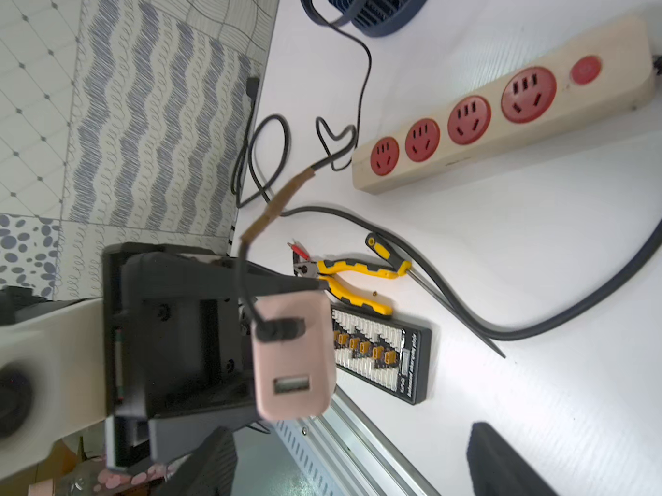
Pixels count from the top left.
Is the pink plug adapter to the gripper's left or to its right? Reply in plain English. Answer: Left, as far as I can tell.
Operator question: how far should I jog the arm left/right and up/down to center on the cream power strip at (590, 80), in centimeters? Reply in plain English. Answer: 15.6 cm to the right and 9.1 cm up to line up with the cream power strip.
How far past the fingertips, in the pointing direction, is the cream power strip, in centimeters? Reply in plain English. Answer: That'd be 17.7 cm.
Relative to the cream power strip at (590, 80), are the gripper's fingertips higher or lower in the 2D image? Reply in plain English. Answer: In the 2D image, the gripper's fingertips appear lower than the cream power strip at (590, 80).
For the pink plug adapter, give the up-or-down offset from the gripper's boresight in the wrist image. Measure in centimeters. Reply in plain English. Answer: 0.7 cm up relative to the gripper axis.
